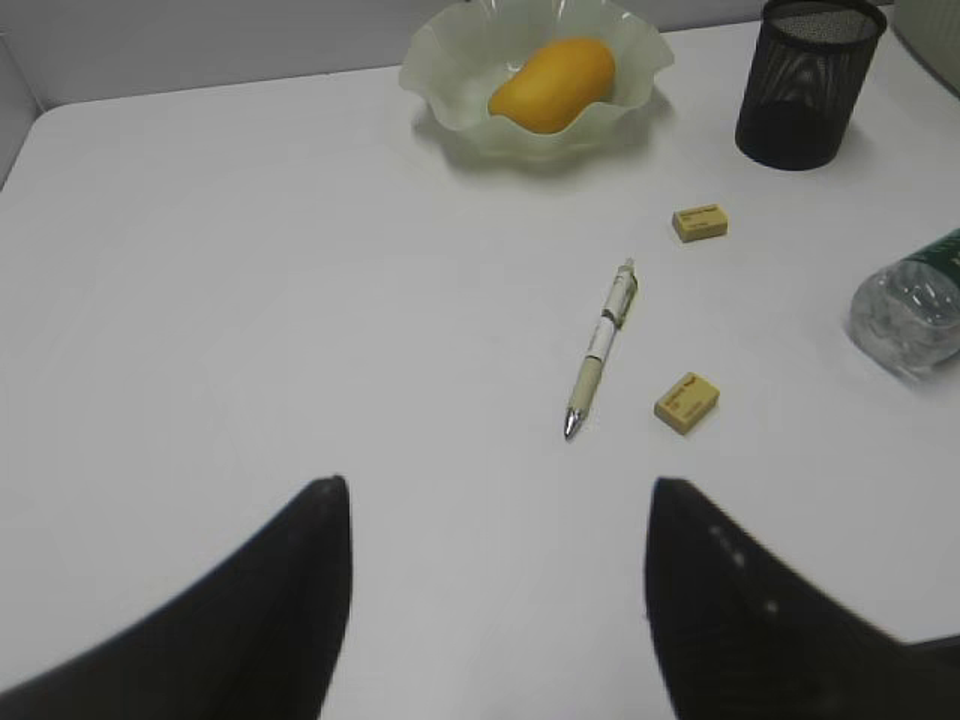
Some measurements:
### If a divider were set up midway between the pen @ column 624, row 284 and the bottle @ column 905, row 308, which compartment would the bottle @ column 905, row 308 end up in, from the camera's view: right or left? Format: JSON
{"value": "right"}

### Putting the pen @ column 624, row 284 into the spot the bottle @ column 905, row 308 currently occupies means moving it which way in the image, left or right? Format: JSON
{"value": "right"}

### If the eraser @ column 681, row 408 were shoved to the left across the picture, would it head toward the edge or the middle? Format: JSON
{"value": "the middle"}

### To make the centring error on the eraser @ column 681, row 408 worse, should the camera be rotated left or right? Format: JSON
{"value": "left"}

